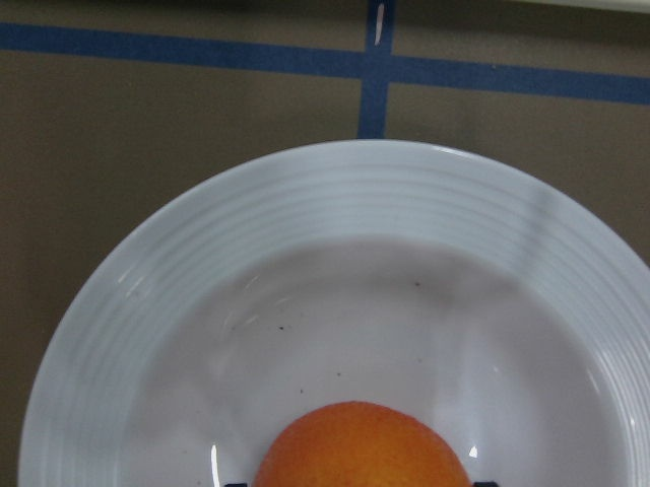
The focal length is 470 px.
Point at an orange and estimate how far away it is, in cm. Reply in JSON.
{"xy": [355, 443], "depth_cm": 13.6}
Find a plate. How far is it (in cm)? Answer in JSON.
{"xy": [413, 278], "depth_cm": 16.2}
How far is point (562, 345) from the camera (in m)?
0.15
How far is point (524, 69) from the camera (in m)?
0.18
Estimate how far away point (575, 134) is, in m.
0.18
